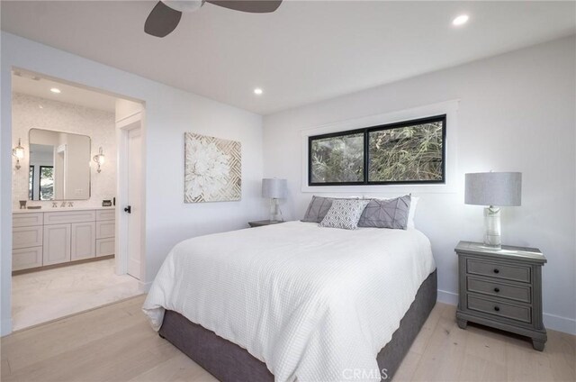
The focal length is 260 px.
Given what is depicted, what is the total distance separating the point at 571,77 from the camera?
2191 mm

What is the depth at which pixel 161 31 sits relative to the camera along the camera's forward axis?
6.01ft

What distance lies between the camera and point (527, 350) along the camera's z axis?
6.34ft

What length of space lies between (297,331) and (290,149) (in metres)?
3.31

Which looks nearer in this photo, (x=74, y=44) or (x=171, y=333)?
(x=171, y=333)

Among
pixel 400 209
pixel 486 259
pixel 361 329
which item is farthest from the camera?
pixel 400 209

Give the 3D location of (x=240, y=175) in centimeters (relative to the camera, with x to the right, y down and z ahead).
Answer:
(-76, -25, 419)

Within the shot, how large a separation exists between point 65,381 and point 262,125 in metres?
3.91

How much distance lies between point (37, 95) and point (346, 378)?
545 cm

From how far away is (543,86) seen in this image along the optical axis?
2.31 meters

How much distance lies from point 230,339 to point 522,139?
2.96 meters

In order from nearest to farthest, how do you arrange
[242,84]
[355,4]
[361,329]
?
1. [361,329]
2. [355,4]
3. [242,84]

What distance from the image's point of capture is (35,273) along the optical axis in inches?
147

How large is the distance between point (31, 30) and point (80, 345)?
8.46 ft

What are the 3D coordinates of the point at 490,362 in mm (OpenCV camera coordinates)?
(1395, 1184, 1789)

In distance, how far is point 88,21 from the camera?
6.65 ft

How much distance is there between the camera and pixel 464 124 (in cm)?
268

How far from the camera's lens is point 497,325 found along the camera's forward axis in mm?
2105

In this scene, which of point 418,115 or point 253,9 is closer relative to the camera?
point 253,9

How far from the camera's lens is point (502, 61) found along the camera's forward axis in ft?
8.15

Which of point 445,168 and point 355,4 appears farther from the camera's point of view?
point 445,168

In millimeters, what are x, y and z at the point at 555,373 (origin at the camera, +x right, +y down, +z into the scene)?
(1741, 1185, 1685)

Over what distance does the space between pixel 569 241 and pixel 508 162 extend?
80cm
